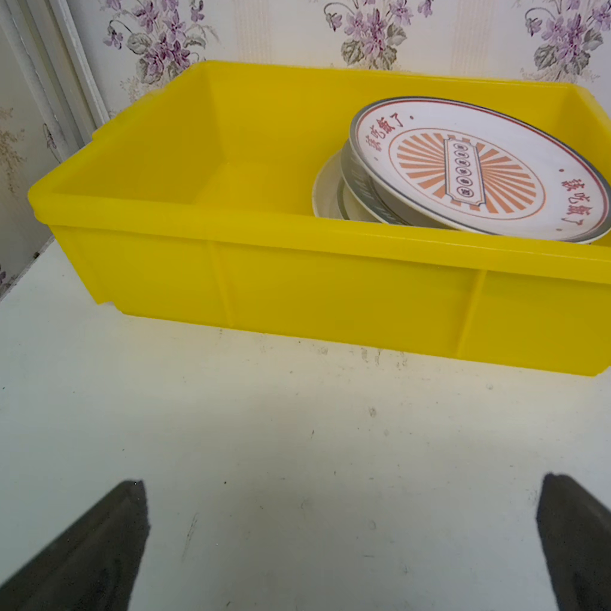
**Question:** What forward distance along the gripper's axis separates the fingertips from the yellow plastic bin seen at <340, 300>?
**Answer:** About 142mm

**Question:** Is the closest approach of the TCP's axis to the yellow plastic bin seen at <340, 300> within 20mm?
**Answer:** Nope

